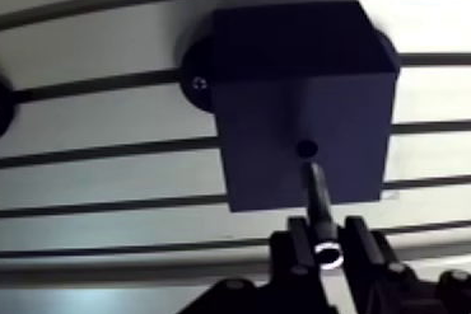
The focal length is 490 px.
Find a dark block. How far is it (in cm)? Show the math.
Location: (306, 65)
Edge pixels: (214, 111), (393, 98)
Span in pixels = √((393 - 214)² + (111 - 98)²) = 179 px
True span ≈ 7.3 cm
Distance from the camera = focal length · true span / span in pixels = 490 · 7.3 / 179 = 20.0 cm
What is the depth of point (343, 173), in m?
0.219
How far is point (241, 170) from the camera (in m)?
0.217
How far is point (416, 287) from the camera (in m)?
0.124
